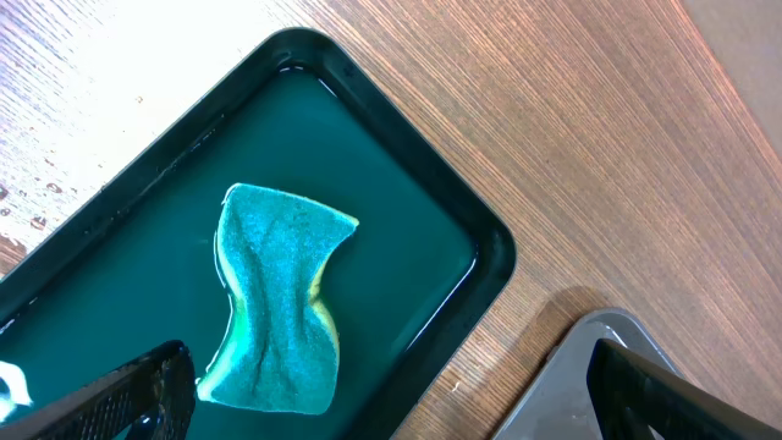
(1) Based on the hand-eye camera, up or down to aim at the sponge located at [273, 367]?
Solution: Looks like down.
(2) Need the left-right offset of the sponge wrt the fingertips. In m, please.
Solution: Best guess: 0.059 metres left.
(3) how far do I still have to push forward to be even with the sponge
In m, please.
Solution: Something like 0.075 metres.
